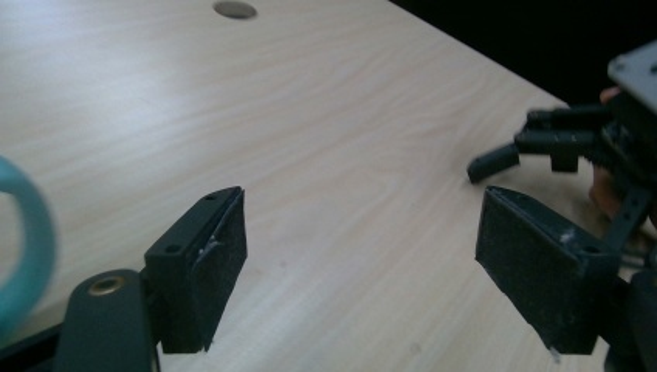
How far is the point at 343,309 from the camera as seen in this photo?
7.23 inches

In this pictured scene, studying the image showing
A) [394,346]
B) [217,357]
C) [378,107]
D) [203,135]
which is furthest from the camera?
[378,107]

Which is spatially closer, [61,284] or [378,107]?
[61,284]

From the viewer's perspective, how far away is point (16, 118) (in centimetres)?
21.8

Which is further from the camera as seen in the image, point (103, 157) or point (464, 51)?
point (464, 51)

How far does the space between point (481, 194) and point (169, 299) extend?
0.261 meters

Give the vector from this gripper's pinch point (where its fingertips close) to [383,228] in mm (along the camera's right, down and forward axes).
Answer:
(27, 23, 114)

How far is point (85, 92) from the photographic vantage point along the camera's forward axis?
247 millimetres

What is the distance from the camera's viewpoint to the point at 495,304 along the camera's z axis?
0.208 meters

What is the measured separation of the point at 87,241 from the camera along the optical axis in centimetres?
17.6

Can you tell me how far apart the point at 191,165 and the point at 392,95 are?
0.212 m

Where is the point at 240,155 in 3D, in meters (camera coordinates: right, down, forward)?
(-0.062, -0.021, 0.241)

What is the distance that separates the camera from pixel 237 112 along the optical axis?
271mm

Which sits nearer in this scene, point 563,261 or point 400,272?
point 563,261

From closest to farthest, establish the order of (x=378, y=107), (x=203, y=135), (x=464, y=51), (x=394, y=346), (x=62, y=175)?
(x=394, y=346), (x=62, y=175), (x=203, y=135), (x=378, y=107), (x=464, y=51)

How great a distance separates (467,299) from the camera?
0.674ft

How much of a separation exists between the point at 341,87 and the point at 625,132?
0.222m

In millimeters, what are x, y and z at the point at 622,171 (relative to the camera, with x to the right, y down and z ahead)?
(194, -9, 218)

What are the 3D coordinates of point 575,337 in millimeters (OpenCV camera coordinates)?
(50, 30, 66)

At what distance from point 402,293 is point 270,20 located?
1.103ft

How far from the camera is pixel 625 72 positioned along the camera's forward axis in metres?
0.195

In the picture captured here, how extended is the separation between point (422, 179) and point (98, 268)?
0.222 metres

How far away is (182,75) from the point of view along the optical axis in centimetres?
28.6

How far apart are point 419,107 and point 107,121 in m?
0.270

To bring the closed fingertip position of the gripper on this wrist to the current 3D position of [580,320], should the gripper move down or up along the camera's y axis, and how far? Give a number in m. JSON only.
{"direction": "down", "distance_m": 0.020}

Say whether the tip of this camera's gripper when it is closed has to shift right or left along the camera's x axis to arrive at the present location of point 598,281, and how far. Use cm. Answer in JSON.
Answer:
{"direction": "right", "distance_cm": 4.1}

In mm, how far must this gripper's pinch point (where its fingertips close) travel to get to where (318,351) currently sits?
94
